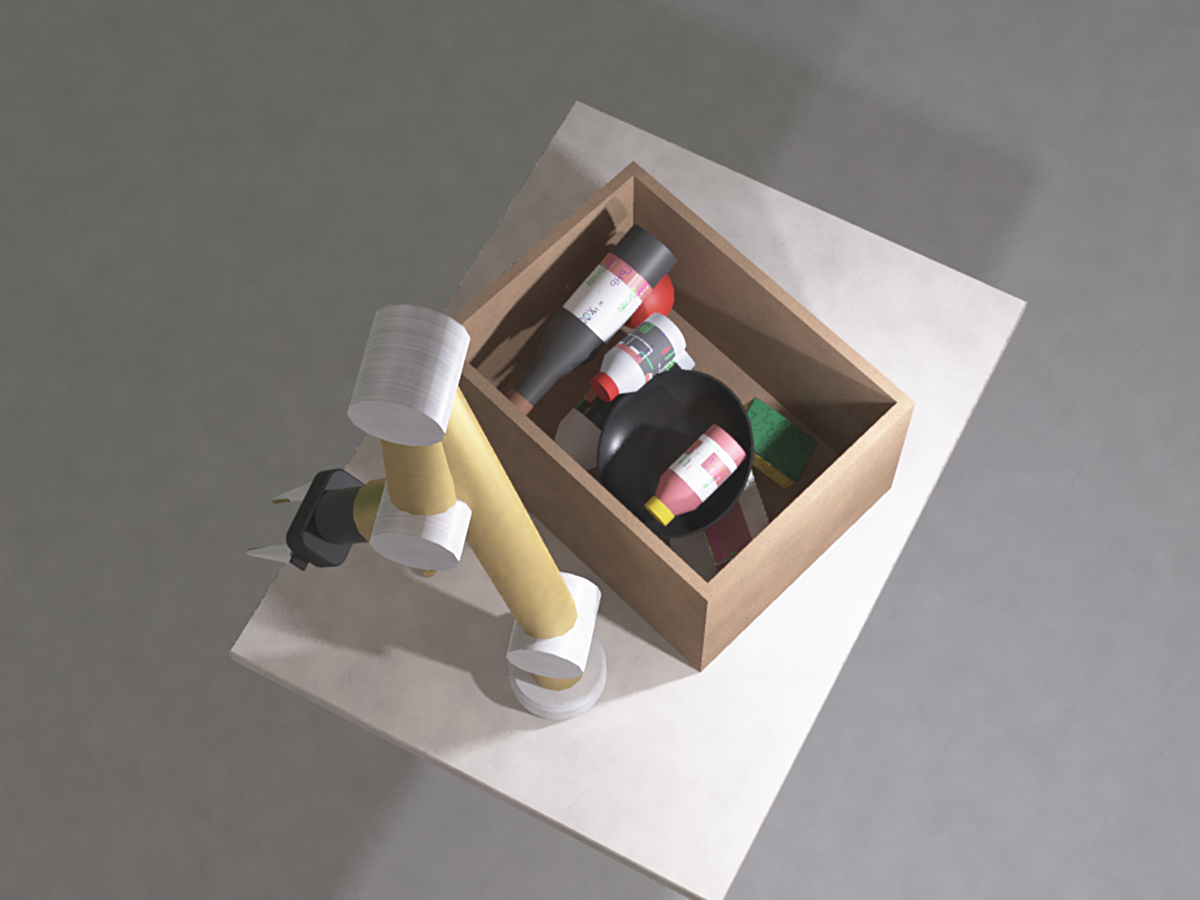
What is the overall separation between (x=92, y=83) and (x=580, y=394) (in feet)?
5.06

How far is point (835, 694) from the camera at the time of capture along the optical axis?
10.567 ft

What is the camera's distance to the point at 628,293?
229.3 centimetres

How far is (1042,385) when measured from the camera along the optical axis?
3420 mm

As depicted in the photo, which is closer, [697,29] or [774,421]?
[774,421]

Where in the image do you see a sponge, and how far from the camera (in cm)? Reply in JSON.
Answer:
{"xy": [778, 444], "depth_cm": 238.5}

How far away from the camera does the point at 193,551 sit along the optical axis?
3321mm

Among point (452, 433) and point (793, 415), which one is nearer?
point (452, 433)

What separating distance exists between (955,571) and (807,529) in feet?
3.60

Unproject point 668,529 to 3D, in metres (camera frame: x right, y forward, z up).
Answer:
(0.071, 2.288, -0.082)

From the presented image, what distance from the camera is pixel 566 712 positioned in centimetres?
229.8

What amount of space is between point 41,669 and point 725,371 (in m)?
1.29

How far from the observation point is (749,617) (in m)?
2.33

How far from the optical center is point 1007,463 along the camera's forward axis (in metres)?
3.37

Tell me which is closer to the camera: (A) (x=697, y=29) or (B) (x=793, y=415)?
(B) (x=793, y=415)

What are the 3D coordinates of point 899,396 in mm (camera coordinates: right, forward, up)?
(301, 2227, 54)

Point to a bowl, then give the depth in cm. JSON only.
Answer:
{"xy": [663, 437], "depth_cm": 233.5}

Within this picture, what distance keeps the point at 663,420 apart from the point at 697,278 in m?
0.17

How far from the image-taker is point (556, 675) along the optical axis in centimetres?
220.7
